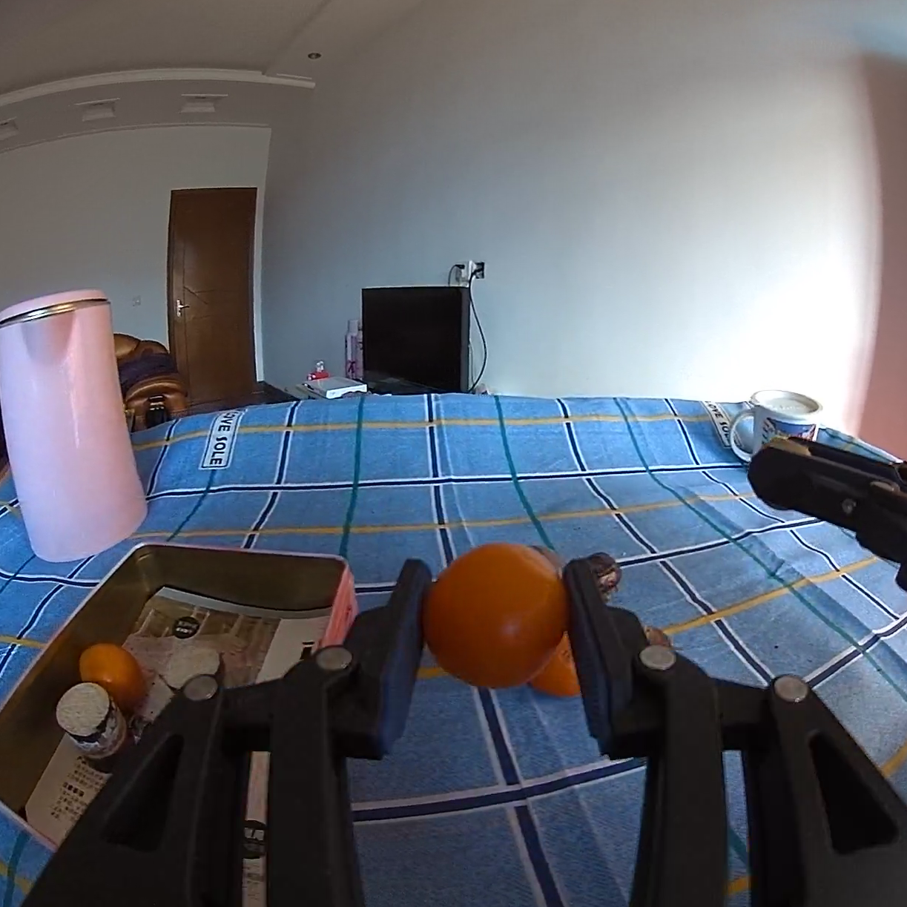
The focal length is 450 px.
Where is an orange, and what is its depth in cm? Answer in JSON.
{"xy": [494, 615], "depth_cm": 9.7}
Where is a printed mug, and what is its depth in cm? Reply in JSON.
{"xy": [778, 414], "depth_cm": 44.7}
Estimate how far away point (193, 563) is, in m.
0.227
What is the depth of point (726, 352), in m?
1.171
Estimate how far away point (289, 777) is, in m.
0.047
